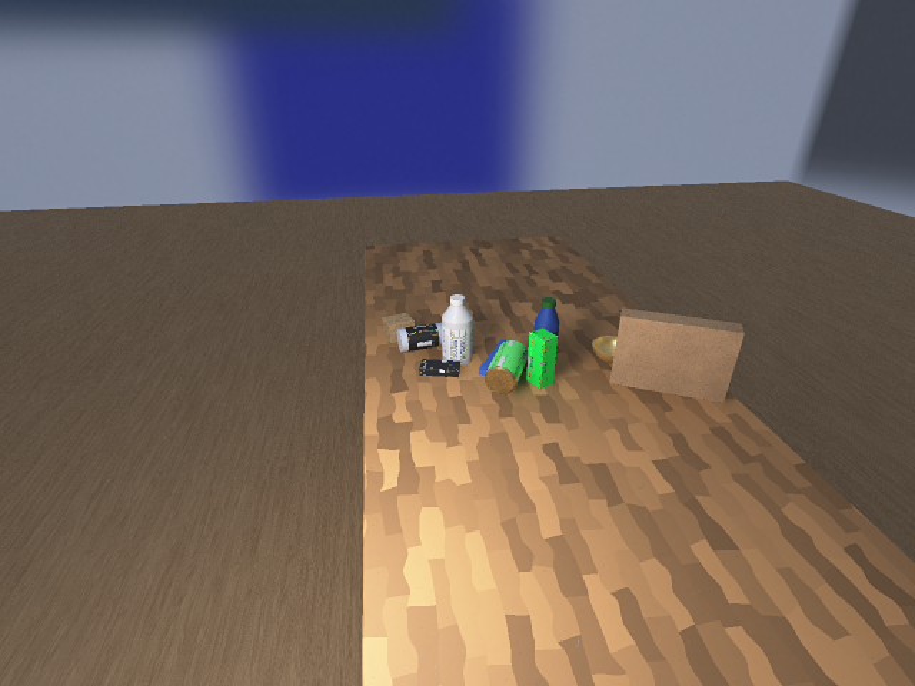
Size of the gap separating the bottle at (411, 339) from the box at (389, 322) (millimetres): 17 millimeters
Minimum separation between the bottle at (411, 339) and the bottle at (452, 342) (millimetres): 13 millimeters
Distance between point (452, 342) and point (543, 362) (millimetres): 206 millimeters
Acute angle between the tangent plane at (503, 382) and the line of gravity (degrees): 0 degrees
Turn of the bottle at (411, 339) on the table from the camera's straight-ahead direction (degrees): 72 degrees
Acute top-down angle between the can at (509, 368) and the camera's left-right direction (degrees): 71 degrees
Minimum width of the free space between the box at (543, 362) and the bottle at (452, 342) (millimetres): 137 millimeters
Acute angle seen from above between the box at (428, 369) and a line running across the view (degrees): 6 degrees
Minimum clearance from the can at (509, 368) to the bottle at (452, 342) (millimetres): 59 millimeters
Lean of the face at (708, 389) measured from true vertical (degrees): 0 degrees
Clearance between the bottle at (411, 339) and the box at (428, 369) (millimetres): 52 millimeters
